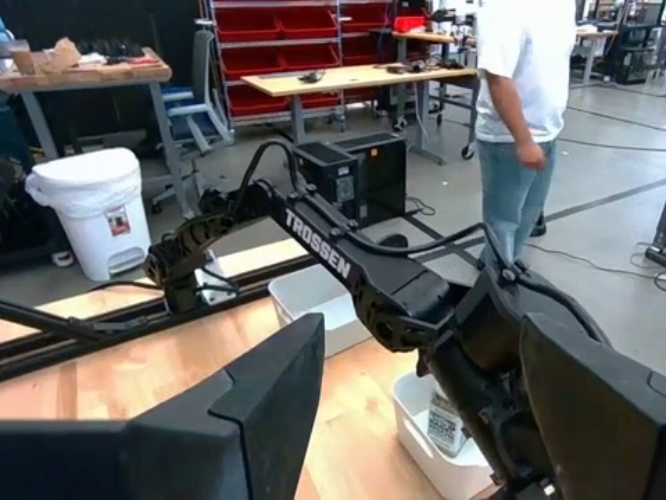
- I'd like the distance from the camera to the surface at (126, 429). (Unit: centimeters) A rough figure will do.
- 4 cm
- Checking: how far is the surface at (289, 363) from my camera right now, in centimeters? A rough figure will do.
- 8 cm
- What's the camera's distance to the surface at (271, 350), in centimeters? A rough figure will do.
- 8 cm
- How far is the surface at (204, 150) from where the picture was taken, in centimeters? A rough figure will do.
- 328 cm
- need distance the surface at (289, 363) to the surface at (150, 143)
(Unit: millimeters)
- 3396 mm
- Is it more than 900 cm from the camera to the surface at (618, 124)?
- no
